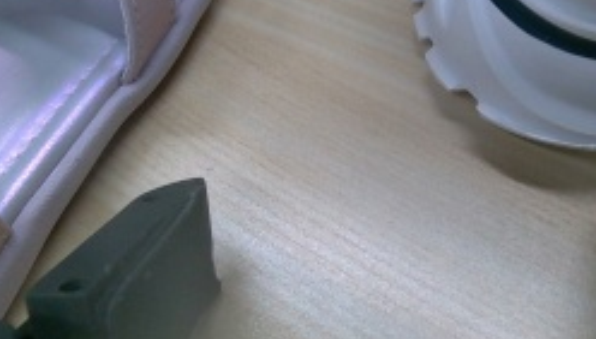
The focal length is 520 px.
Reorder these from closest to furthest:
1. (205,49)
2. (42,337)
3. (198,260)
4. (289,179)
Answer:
(42,337) → (198,260) → (289,179) → (205,49)

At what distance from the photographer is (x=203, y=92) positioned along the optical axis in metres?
0.129

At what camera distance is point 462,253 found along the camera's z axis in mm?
101

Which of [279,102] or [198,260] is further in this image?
[279,102]

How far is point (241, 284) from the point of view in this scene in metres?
0.105

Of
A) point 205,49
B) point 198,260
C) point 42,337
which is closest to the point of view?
point 42,337

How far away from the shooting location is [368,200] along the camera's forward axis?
110mm

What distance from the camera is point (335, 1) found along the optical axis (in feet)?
0.453

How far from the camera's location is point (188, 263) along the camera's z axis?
3.28 inches

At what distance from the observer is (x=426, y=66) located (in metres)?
0.124

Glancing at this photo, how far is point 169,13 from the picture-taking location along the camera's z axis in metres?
0.122

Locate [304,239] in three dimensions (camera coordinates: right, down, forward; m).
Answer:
(0.002, 0.014, 0.108)

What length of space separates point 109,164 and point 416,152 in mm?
68

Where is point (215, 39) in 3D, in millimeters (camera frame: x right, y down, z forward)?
(-20, -33, 137)

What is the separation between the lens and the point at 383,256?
0.340ft

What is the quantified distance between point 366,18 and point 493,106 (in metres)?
0.047

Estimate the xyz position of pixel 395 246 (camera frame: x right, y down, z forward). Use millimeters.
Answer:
(20, 16, 104)

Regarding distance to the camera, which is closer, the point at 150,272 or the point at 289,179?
the point at 150,272

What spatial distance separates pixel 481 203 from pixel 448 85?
27 mm

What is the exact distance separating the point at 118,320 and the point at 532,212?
3.14 inches

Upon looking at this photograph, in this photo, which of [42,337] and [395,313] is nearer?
[42,337]

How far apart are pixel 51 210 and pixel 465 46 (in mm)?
87

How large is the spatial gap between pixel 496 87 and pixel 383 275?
43 millimetres
